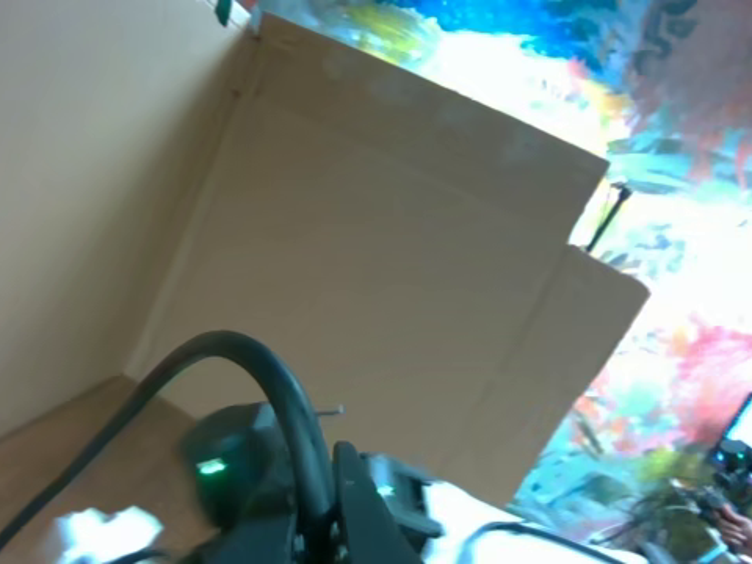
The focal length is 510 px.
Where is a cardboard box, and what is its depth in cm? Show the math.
Position in the image: (415, 235)
Opposite edges: (202, 193), (600, 367)
Size in the image = √((600 − 202)² + (367 − 193)²) = 434 px
Actual size ≈ 76.4 cm
Distance from the camera = focal length × actual size ÷ size in the image = 510 × 76.4 ÷ 434 = 89.8 cm
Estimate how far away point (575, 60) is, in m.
1.960
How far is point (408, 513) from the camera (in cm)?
32.4
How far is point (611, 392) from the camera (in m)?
2.126
